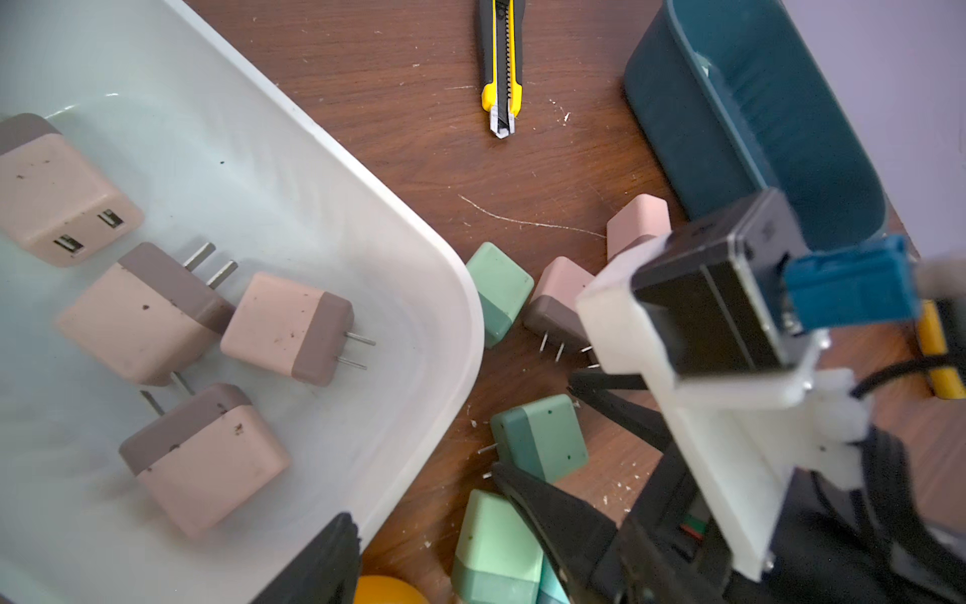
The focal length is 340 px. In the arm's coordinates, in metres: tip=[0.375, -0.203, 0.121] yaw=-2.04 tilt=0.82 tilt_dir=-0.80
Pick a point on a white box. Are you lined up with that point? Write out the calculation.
White box: pixel (466, 313)
Going straight down, the gripper lands at: (423, 481)
Error right in the picture: about 0.006 m
Error up in the picture: about 0.070 m
Picture right, in the arm's axes = (cos(yaw), sin(yaw)) = (cos(-2.04), sin(-2.04)) = (-0.452, -0.892)
Picture up, in the arm's axes = (-sin(yaw), cos(yaw)) = (0.892, -0.452)
Move = error right * picture right + error up * picture up = 0.006 * (-0.452, -0.892) + 0.070 * (0.892, -0.452) = (0.060, -0.037) m
Target = tip + move = (0.375, -0.203) + (0.060, -0.037) = (0.435, -0.240) m
Length of the move = sqrt(0.060^2 + (-0.037)^2) = 0.070 m
Lined up (within 0.02 m)? 0.070 >= 0.02, so no
